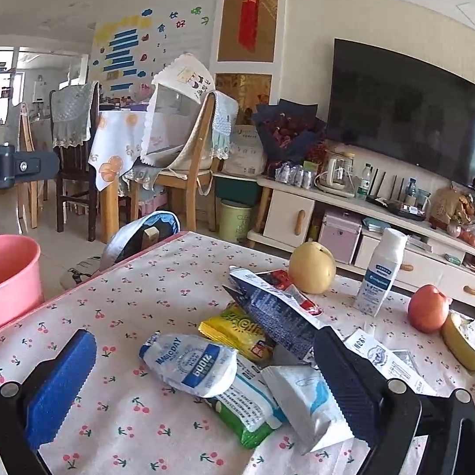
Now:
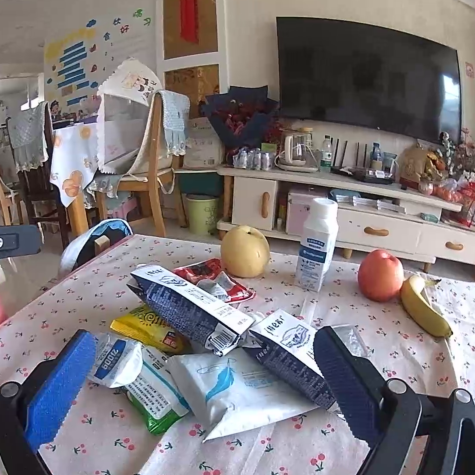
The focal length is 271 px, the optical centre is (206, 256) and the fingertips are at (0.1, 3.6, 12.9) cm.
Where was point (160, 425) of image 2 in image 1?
[254, 438]
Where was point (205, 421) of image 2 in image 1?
[308, 434]
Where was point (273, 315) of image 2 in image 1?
[355, 333]
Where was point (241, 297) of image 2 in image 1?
[312, 312]
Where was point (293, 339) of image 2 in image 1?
[376, 358]
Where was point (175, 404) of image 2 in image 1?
[268, 416]
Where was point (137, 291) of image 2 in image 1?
[237, 294]
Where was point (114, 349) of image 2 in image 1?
[206, 355]
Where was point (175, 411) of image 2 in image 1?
[268, 424]
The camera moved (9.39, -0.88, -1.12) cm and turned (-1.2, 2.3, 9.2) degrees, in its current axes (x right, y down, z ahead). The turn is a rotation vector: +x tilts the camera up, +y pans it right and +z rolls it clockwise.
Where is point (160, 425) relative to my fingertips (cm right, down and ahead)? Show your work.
Same point in image 1: (254, 438)
Lens distortion: too large to triangulate
Depth ~ 19.7 cm
Right of the camera ~ -4.0 cm
Down from the camera ~ 14.6 cm
From the fingertips = (right, down, depth) - fingertips = (-4.0, 14.6, 19.7) - (0.1, 3.6, 12.9) = (-4.1, 11.0, 6.8) cm
Is that point where the fingertips would close? no
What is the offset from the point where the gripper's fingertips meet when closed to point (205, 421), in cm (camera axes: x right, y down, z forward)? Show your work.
Same point in image 1: (308, 434)
Lens distortion: too large to triangulate
Depth ~ 18.4 cm
Right of the camera ~ -0.1 cm
Down from the camera ~ 13.0 cm
From the fingertips = (right, down, depth) - fingertips = (-0.1, 13.0, 18.4) - (0.1, 3.6, 12.9) = (-0.2, 9.4, 5.5) cm
Is that point where the fingertips would close? no
